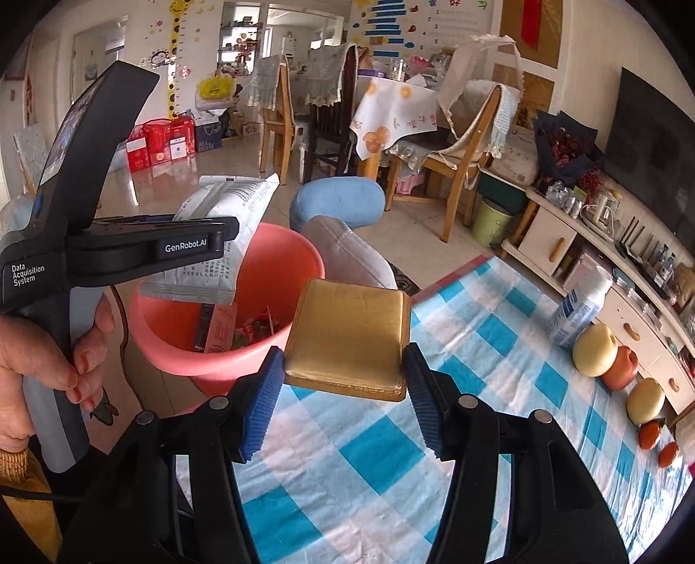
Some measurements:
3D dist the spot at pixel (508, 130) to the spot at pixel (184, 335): 155.5 centimeters
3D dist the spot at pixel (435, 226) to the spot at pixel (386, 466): 149.3 centimeters
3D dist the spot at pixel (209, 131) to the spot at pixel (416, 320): 300.9 centimeters
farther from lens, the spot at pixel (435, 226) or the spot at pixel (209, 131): the spot at pixel (209, 131)
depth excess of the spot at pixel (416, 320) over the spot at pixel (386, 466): 12.5 centimeters
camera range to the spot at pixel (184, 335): 31.2 centimeters
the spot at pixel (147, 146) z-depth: 184.7 centimeters
